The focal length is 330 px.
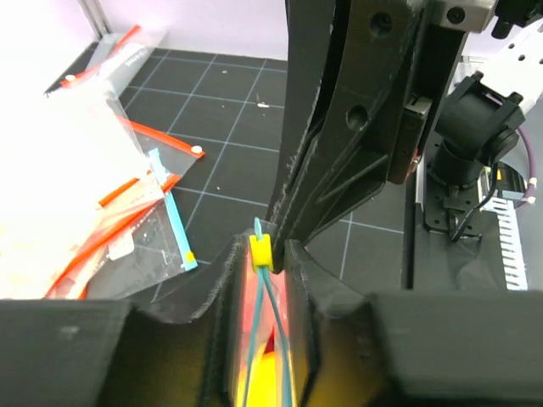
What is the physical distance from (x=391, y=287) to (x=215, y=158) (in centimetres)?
31.9

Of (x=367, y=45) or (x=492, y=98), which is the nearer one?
(x=367, y=45)

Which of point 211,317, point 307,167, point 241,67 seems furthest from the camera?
point 241,67

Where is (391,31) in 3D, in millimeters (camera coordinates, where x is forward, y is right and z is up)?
(110, 40, 58)

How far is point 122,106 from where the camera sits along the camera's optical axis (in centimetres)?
61.4

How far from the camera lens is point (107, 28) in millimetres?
785

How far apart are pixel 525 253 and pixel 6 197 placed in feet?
2.35

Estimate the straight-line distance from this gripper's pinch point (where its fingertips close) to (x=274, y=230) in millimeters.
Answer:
9

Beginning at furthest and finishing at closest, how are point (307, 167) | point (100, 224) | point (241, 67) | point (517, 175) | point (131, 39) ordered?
point (131, 39) → point (241, 67) → point (517, 175) → point (100, 224) → point (307, 167)

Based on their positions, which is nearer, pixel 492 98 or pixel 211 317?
pixel 211 317

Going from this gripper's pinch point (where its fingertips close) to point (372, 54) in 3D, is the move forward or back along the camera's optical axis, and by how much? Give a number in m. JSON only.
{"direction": "back", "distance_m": 0.032}

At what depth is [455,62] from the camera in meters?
0.14

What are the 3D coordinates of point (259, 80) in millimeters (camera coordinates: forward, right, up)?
(635, -25, 238)

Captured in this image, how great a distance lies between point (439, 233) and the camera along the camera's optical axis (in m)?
0.43

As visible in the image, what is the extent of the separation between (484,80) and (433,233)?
19.0 centimetres

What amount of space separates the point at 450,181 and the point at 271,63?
413mm

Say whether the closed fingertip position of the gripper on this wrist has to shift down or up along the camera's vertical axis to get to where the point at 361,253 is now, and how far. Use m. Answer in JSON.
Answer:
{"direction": "down", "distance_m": 0.043}

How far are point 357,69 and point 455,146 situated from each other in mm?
335

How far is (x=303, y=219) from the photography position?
0.15 m

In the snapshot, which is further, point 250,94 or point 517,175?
point 250,94

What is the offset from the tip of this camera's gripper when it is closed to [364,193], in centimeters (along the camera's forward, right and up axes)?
(3.0, 5.3, 2.4)

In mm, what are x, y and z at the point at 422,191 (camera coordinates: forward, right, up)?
(469, 212, 20)

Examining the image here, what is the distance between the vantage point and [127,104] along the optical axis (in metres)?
0.62

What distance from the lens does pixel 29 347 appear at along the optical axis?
0.03 meters

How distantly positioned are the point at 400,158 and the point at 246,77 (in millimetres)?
539

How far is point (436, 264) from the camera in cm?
40.8

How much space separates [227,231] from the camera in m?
0.45
